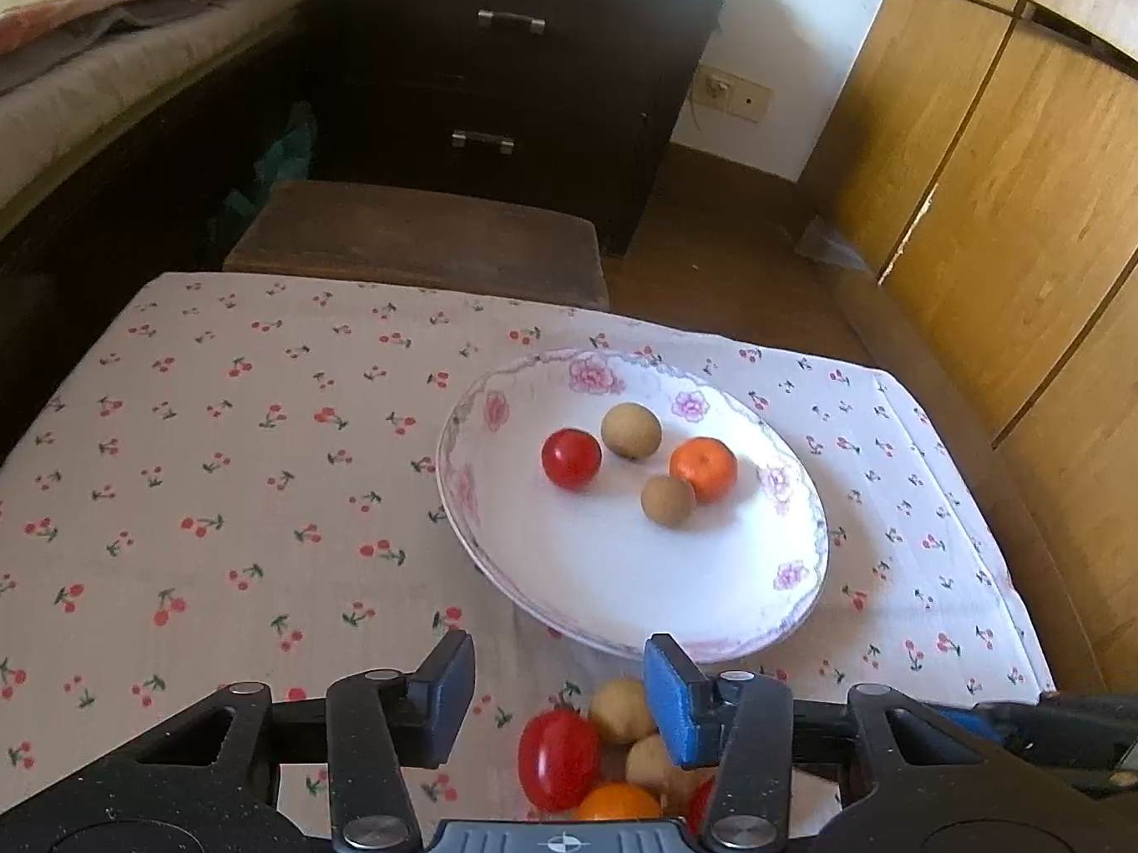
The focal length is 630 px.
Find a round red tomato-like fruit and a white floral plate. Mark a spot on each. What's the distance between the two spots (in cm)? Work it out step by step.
Round red tomato-like fruit: at (572, 456), depth ≈ 28.9 cm
White floral plate: at (730, 581), depth ≈ 28.6 cm
Gap in the image plane ≈ 9.4 cm
Depth gap = 28.9 − 28.6 = 0.3 cm
Straight-line distance = √(gap in the image plane² + depth gap²) = √(9.4² + 0.3²) = 9.4 cm
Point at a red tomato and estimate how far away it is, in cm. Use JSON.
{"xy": [558, 743], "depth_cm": 19.9}
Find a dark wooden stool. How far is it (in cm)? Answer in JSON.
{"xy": [316, 227], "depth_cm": 41.5}
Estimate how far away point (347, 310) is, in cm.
36.2
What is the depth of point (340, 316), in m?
0.358
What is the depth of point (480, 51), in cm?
70.6
